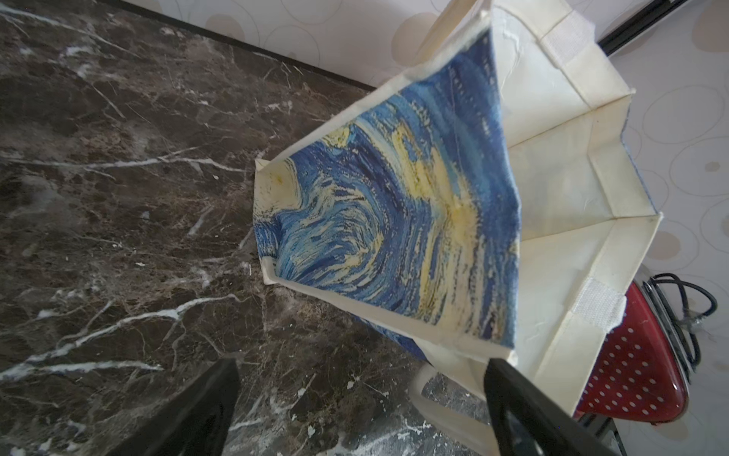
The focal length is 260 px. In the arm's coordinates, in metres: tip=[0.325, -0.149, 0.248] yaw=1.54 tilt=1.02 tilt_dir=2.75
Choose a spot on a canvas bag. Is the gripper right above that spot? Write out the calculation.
Canvas bag: at (590, 219)
Spot straight below the gripper: (255, 364)
Gap right in the picture ≈ 0.265 m
Gap up in the picture ≈ 0.122 m
Picture right, in the arm's axes = (cos(yaw), sin(yaw)) = (cos(1.54), sin(1.54)) = (0.031, 1.000)
Picture up, in the arm's axes = (-sin(yaw), cos(yaw)) = (-1.000, 0.031)
Move = gap right × picture right + gap up × picture up = 0.265 × (0.031, 1.000) + 0.122 × (-1.000, 0.031) = (-0.114, 0.269) m
Target = tip + move = (0.325, -0.149) + (-0.114, 0.269) = (0.211, 0.120) m
Distance to move = √((-0.114)² + 0.269²) = 0.292 m
Lined up (within 0.02 m)? 0.292 ≥ 0.02, so no
